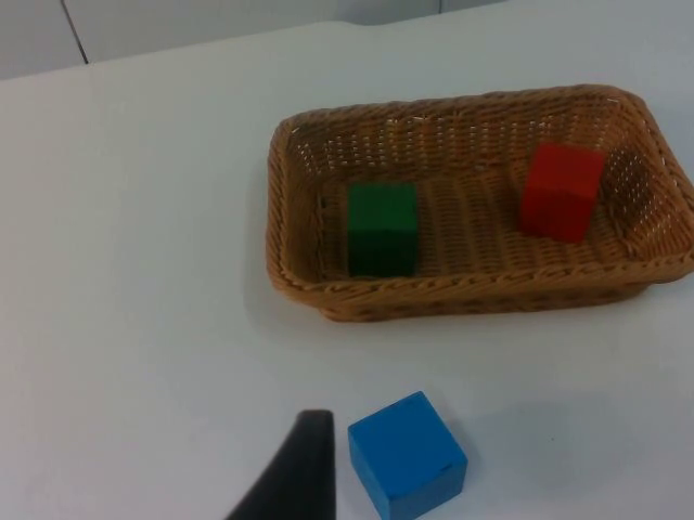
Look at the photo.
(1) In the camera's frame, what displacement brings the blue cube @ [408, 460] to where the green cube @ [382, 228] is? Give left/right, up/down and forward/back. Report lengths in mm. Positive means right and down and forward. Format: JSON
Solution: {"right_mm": -10, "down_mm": -133, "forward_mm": 94}
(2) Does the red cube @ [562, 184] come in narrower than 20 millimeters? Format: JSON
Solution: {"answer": false}
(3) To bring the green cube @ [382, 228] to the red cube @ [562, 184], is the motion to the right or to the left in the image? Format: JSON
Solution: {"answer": "right"}
